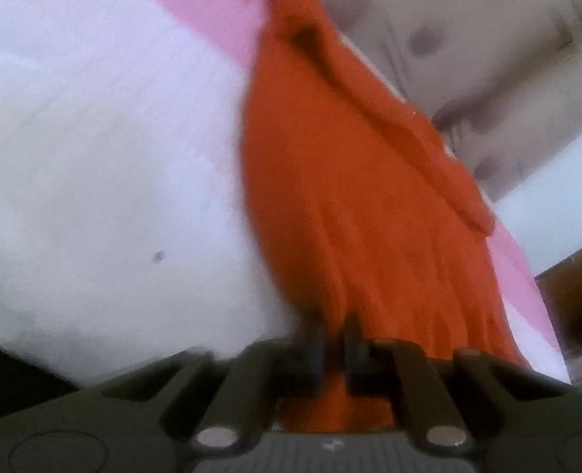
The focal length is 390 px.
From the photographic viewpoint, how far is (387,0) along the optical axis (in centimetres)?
50.4

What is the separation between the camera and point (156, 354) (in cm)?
11.2

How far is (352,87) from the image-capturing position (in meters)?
0.343

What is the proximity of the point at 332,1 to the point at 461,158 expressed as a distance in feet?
1.281

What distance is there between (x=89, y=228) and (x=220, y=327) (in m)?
0.057

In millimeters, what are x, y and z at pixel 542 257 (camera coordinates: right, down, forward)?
(722, 66, 941)

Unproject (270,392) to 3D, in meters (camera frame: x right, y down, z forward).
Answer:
(-0.005, 0.034, 0.080)

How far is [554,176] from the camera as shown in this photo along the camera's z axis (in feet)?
2.389

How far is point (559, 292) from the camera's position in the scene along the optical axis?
1073 millimetres

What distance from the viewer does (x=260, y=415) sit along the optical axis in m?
0.069

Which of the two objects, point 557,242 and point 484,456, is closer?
point 484,456

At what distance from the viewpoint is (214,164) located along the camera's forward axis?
177mm

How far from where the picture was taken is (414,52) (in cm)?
56.5

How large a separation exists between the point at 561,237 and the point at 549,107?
18.16 inches

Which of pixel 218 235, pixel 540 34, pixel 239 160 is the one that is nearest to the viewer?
pixel 218 235

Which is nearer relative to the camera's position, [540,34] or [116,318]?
[116,318]

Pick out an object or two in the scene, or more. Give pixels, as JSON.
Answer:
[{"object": "orange garment", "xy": [337, 195]}]

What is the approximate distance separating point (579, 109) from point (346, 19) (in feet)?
1.649
